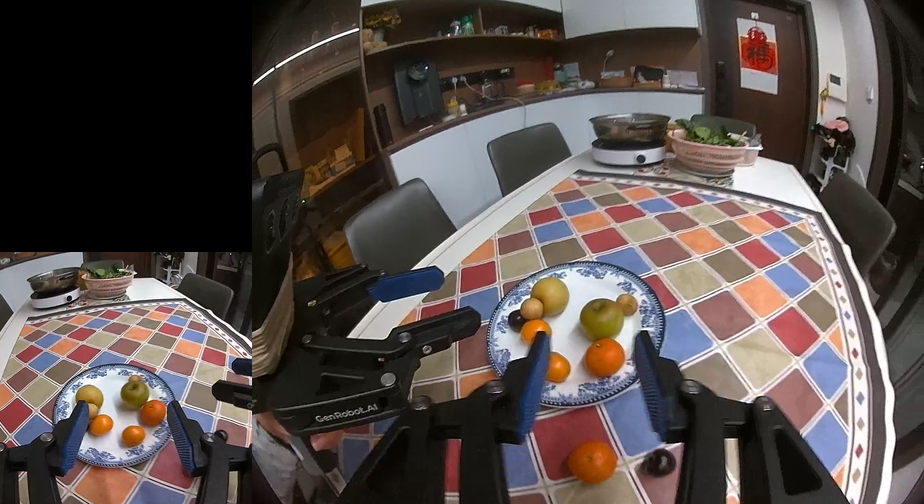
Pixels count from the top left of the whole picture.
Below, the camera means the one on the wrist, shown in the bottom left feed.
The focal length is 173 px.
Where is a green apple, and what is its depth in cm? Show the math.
Position in the image: (135, 394)
Endpoints: (124, 402), (145, 384)
Apparent size = sqrt((145 - 124)^2 + (402 - 384)^2) = 28 px
True size: about 4.6 cm
Depth = focal length * true size / apparent size = 173 * 4.6 / 28 = 28.4 cm
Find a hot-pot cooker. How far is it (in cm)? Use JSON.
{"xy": [55, 289], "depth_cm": 66.1}
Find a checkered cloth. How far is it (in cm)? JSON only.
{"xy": [118, 335], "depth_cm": 49.9}
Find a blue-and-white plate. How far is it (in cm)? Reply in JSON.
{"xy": [158, 436], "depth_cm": 24.5}
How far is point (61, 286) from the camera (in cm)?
66.5
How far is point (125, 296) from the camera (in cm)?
79.0
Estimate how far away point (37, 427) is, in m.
0.263
